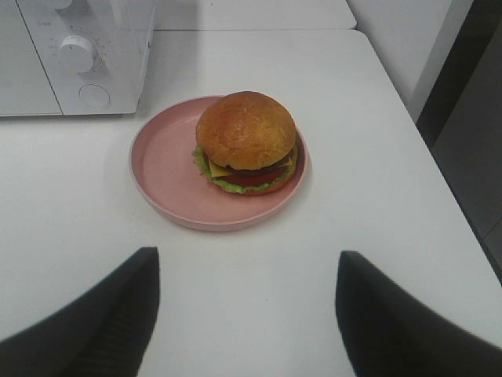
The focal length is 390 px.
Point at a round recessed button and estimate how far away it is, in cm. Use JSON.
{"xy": [92, 94], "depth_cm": 48.4}
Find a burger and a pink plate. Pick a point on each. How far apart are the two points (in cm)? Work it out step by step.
Burger: pixel (246, 151), depth ≈ 39.1 cm
Pink plate: pixel (168, 178), depth ≈ 45.3 cm
Offset in the image plane ≈ 9.5 cm
Depth offset = 45.3 - 39.1 = 6.2 cm
Total distance = √(offset in the image plane² + depth offset²) = √(9.5² + 6.2²) = 11.3 cm
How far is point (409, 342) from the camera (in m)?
0.078
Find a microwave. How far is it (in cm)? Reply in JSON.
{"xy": [74, 55], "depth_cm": 42.4}
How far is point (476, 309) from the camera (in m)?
0.358
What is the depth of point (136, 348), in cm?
9.3
